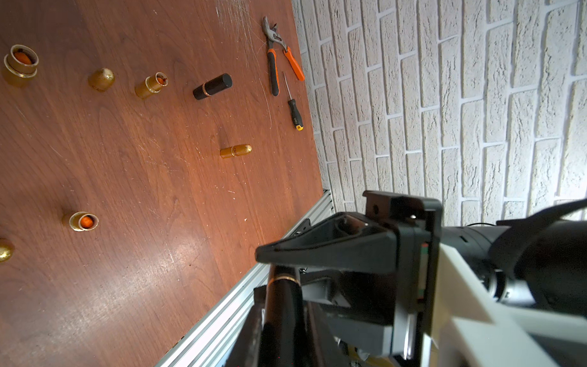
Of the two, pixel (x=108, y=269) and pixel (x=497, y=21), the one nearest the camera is pixel (x=108, y=269).
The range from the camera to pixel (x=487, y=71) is 21.6 in.
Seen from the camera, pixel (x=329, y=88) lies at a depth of 29.6 in.
